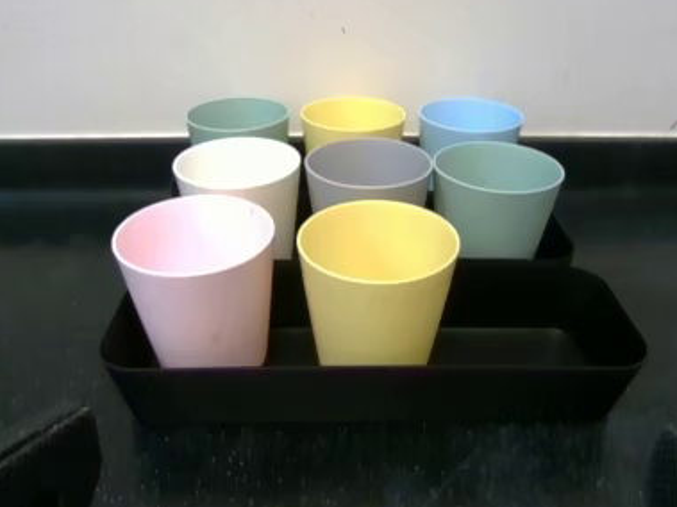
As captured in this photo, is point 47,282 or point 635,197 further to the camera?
point 635,197

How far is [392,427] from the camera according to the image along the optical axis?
0.938ft

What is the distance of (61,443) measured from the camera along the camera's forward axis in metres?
0.086

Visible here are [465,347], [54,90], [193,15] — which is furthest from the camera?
[54,90]

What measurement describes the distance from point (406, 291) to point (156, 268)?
13.2 cm

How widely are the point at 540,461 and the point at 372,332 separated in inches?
4.02

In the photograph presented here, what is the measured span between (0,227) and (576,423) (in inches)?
17.34

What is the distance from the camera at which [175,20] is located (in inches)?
17.63

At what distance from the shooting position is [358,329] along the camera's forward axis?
25.5 centimetres

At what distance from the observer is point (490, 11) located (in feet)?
1.456

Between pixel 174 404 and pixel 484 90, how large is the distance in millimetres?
348

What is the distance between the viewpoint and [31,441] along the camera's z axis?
0.081 m

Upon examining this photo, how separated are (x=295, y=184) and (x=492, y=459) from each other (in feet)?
0.610

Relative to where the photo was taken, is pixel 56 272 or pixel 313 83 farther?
pixel 313 83

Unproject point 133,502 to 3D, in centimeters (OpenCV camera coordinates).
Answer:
(-9.0, 10.9, 25.0)

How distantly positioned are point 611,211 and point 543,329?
7.71 inches

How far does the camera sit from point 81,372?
32.1cm

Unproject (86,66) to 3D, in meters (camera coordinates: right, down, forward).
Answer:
(-0.201, -0.149, 0.467)

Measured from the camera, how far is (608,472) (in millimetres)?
262

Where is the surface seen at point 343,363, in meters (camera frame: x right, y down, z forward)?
(0.003, 0.052, 0.274)

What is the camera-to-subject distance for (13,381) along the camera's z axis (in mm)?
316

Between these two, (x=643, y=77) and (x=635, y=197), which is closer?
(x=643, y=77)

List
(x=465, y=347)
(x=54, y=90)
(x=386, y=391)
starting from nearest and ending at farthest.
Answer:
(x=386, y=391), (x=465, y=347), (x=54, y=90)
